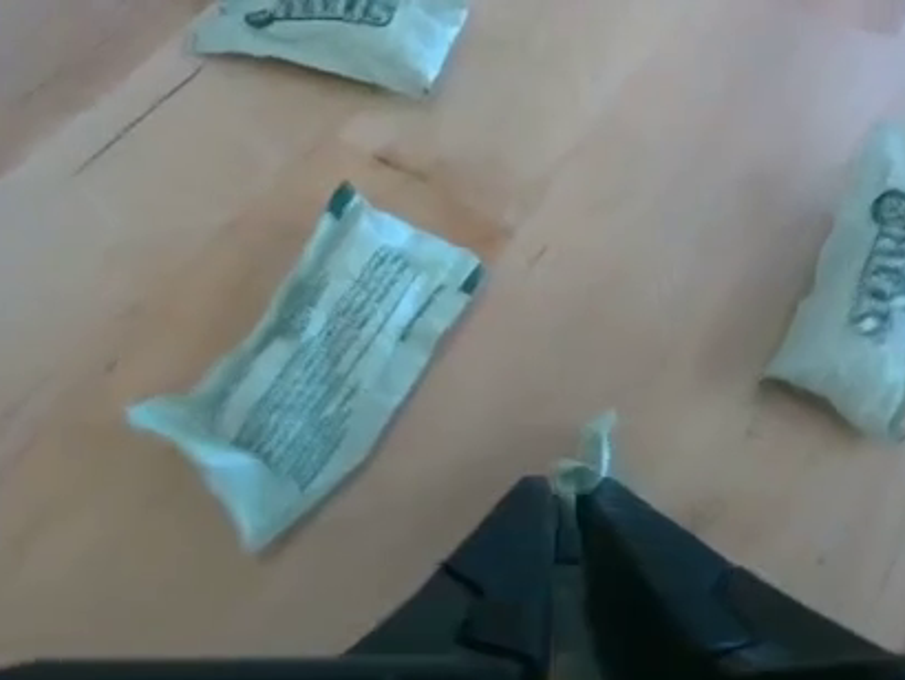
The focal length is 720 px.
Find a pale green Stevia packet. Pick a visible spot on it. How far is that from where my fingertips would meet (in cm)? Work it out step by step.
Where the fingertips would meet: pixel (584, 516), depth ≈ 10.9 cm
Pale green Stevia packet: pixel (378, 43), depth ≈ 14.0 cm
Ahead = object depth - fingertip depth = 14.0 - 10.9 = 3.1 cm
Right of the fingertips ≈ -3.7 cm
Down from the fingertips ≈ -8.7 cm
Distance = sqrt(ahead^2 + right^2 + down^2) = sqrt(3.1^2 + (-3.7)^2 + (-8.7)^2) = 9.9 cm
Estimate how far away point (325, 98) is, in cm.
14.5
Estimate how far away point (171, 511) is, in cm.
10.9
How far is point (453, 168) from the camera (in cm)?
13.9
